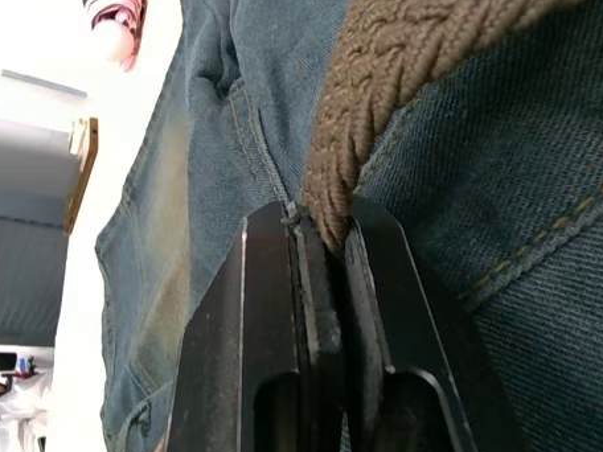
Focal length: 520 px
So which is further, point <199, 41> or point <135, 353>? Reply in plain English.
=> Comparing how far point <199, 41> and point <135, 353> are from the camera, the farther is point <135, 353>.
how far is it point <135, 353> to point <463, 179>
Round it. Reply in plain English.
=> Going straight from point <135, 353> to point <463, 179> covers 10 inches.
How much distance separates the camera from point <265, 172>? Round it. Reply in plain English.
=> The depth at point <265, 172> is 7 inches.
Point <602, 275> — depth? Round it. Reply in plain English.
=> The photo places point <602, 275> at a depth of 3 inches.
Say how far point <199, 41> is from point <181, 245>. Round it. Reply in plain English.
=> The distance separating point <199, 41> and point <181, 245> is roughly 4 inches.
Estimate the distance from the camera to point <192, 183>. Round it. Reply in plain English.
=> The photo places point <192, 183> at a depth of 8 inches.
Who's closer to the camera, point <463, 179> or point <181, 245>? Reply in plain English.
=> Of the two, point <463, 179> and point <181, 245>, the one nearest the camera is point <463, 179>.
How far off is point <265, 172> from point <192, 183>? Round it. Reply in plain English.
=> The distance separating point <192, 183> and point <265, 172> is roughly 2 inches.
